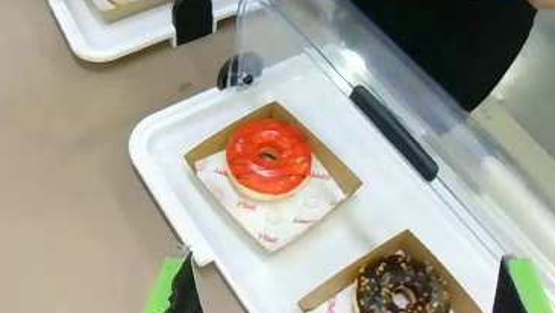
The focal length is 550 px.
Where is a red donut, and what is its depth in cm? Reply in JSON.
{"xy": [269, 155], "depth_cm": 57.0}
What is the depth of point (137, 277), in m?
0.49
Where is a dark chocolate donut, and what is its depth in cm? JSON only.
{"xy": [390, 277], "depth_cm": 50.6}
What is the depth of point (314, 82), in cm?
67.3
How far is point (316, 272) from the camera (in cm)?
52.4
